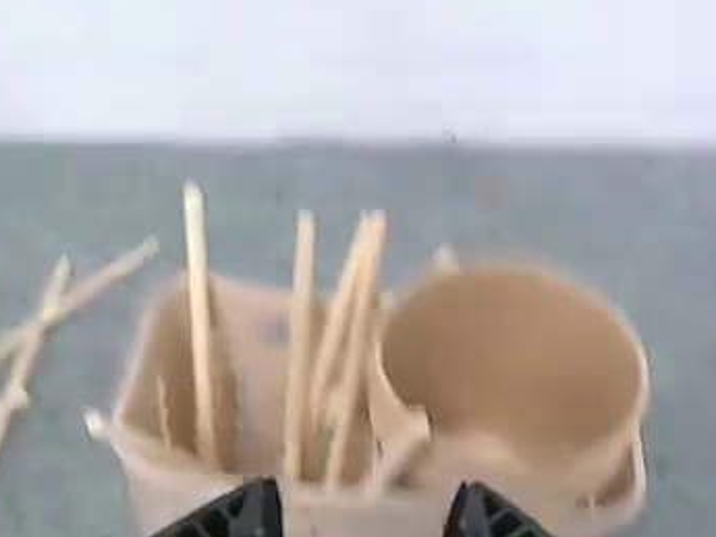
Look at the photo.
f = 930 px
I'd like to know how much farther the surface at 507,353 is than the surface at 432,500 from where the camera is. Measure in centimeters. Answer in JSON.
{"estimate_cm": 10}
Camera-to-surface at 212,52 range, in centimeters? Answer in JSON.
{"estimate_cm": 54}
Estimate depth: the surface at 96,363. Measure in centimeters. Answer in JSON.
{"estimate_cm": 45}
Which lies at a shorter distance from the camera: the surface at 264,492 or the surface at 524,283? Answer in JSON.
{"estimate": "surface at 264,492"}
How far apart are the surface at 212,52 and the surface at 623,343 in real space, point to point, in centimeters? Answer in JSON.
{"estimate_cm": 32}
